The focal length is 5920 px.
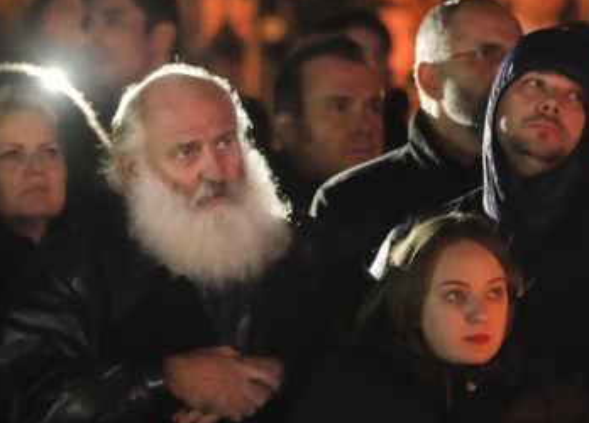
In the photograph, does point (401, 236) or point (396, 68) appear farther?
point (396, 68)

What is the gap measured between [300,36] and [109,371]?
29.1ft

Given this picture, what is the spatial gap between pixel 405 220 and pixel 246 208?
1181 millimetres

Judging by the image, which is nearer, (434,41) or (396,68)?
(434,41)

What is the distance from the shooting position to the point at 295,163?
1846cm

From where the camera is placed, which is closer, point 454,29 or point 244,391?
point 244,391

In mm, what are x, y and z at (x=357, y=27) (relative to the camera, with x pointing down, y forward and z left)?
(-650, 20962, -225)

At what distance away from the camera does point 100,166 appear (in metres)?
17.0

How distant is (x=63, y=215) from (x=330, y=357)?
8.84 ft

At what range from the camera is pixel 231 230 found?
14.9 m

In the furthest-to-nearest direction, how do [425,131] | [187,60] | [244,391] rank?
1. [187,60]
2. [425,131]
3. [244,391]

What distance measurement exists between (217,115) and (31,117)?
174cm

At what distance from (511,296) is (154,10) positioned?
5.69 metres

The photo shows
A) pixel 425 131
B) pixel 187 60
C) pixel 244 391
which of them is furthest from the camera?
pixel 187 60

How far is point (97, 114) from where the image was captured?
19.2m

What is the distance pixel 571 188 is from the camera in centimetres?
1576

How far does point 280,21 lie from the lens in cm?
2883

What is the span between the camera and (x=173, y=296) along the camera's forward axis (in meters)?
14.8

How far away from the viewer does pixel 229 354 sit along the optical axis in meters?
14.6

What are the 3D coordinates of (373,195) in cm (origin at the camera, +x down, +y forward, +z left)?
(-5, 1691, -22)

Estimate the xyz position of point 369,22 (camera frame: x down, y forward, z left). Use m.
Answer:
(-0.67, 21.09, -0.27)

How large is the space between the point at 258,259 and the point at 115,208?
17.6 inches

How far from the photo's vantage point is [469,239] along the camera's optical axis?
46.9 feet
